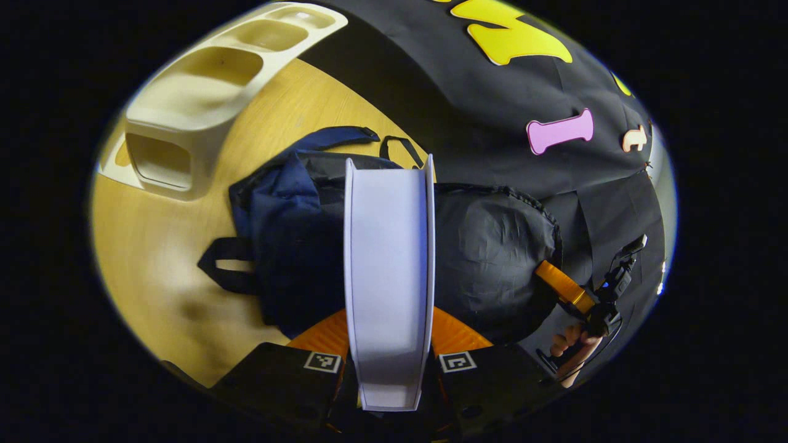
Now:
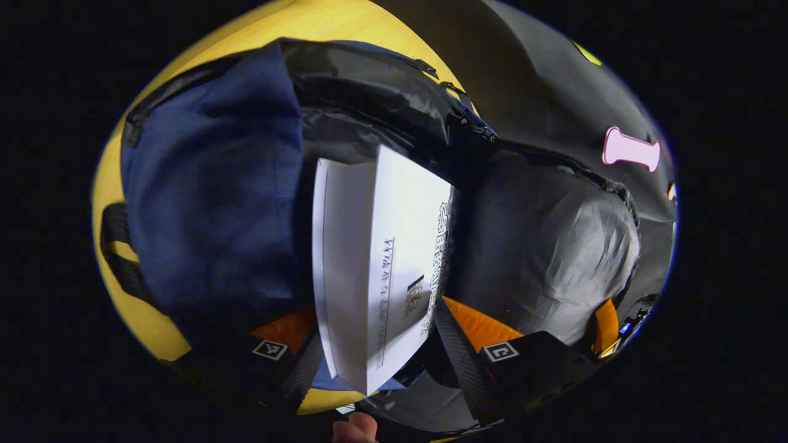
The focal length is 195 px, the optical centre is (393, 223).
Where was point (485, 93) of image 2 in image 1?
[424, 130]
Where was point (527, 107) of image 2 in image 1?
[461, 136]
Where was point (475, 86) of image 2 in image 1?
[415, 127]
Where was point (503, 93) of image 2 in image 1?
[439, 131]
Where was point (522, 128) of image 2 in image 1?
[463, 154]
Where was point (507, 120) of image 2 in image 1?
[449, 151]
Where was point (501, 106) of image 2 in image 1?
[441, 141]
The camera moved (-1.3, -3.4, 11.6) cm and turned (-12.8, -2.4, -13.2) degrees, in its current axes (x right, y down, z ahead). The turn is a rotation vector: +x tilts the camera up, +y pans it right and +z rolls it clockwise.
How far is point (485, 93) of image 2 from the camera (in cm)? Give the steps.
Same point in image 1: (424, 130)
Lens distortion: too large to triangulate
Estimated depth: about 28.5 cm
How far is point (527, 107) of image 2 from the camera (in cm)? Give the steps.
Same point in image 1: (461, 136)
Lens distortion: too large to triangulate
Estimated depth: about 26.8 cm
